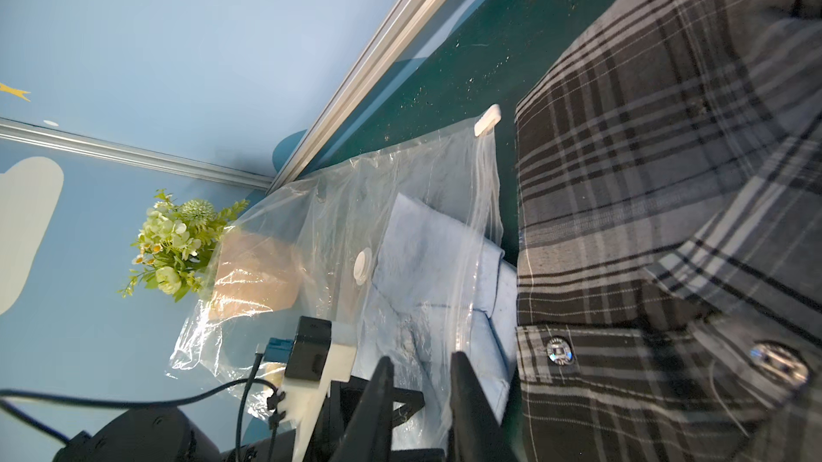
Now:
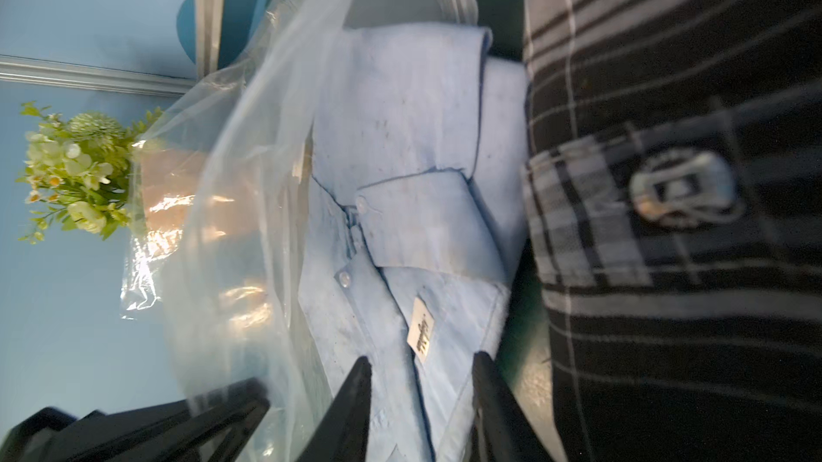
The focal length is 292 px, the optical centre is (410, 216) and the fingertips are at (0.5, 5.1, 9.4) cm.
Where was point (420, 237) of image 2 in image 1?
[458, 346]
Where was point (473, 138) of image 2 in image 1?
[493, 298]
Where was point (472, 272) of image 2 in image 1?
[489, 372]
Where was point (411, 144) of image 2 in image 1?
[455, 288]
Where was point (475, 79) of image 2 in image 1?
[495, 271]
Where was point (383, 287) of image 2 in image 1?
[425, 375]
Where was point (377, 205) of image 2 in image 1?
[428, 319]
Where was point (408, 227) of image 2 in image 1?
[450, 338]
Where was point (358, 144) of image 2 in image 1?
[418, 276]
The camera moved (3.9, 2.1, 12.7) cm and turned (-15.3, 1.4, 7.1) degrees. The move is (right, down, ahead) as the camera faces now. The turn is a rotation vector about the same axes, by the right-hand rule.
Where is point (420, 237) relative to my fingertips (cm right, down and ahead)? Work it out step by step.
In image 1: (458, 346)
Lens distortion: small
Corrected for the turn = (458, 346) rotated by (15.3, -1.4, -7.1) degrees = (457, 255)
Disparity in x = 457 - 420 = 37 px
Pixels from centre = 457 - 410 = 47 px
Depth = (focal length × move right - pixels from centre × move ahead) / disparity = (292 × 3.9 - 47 × 12.7) / 37 = (1138.8 - 596.9) / 37 = 541.9 / 37 = 14.6 cm
Right of the camera = (x - centre x) × depth / focal length = (420 - 410) × 14.6 / 292 = 0.5 cm
Down from the camera = (y - centre y) × depth / focal length = (237 - 216) × 14.6 / 292 = 1.0 cm
Offset = (right, down, depth) - fingertips = (0.5, 1.0, 14.6) - (0.5, 5.1, 9.4) = (0.0, -4.1, 5.2) cm
If I closed now, would that point be between the fingertips? no
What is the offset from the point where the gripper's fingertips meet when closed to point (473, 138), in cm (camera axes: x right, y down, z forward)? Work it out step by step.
In image 1: (493, 298)
Lens distortion: small, but non-square pixels can throw off triangulation
Depth by eye ≈ 11.7 cm
Right of the camera ≈ 2.6 cm
Down from the camera ≈ -2.9 cm
Offset = (right, down, depth) - fingertips = (2.6, -2.9, 11.7) - (0.5, 5.1, 9.4) = (2.1, -8.0, 2.3) cm
If I closed now, would that point be between the fingertips? no
